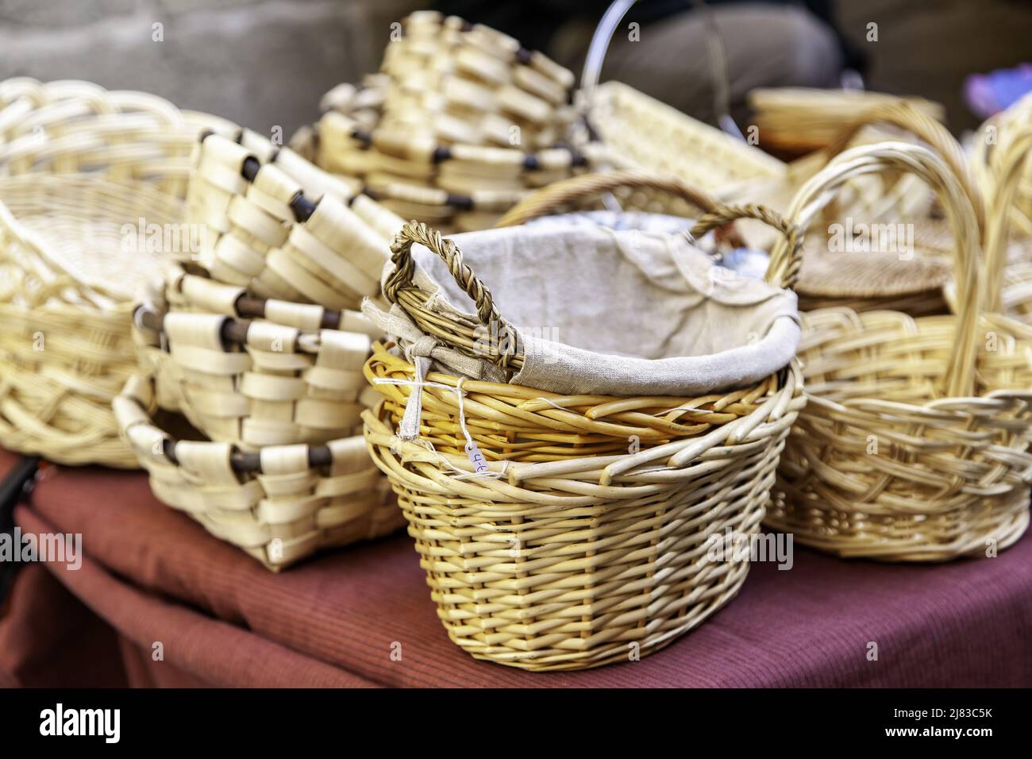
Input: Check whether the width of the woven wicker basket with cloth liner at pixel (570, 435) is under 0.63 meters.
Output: Yep.
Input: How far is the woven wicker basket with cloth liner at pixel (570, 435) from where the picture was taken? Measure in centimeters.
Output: 108.9 centimeters.
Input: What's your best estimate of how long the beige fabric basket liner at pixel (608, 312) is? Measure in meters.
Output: 0.376 meters.
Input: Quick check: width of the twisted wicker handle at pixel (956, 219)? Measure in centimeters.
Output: 17.9 centimeters.
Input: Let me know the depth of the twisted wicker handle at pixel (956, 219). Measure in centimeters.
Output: 130.4 centimeters.
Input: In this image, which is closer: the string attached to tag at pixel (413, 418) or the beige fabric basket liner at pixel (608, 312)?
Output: The string attached to tag.
